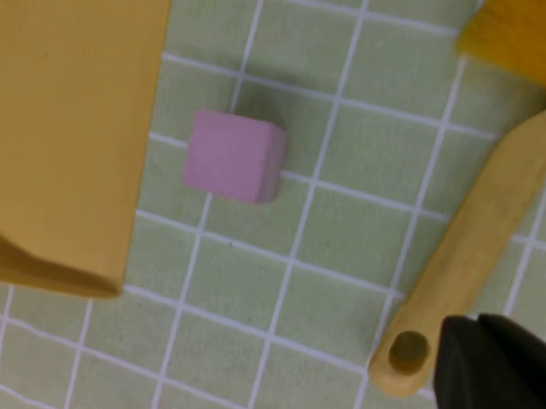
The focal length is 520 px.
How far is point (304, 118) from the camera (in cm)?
24.1
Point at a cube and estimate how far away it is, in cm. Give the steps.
Position in the image: (235, 152)
Endpoints: (226, 196), (243, 116)
Size in the image = √((243 − 226)² + (196 − 116)²) = 82 px
True size ≈ 3.3 cm
Distance = focal length × true size / size in the image = 520 × 3.3 / 82 = 20.9 cm
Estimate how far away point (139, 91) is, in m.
0.26
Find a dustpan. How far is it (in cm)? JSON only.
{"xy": [80, 61], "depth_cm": 25.9}
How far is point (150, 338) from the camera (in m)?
0.26
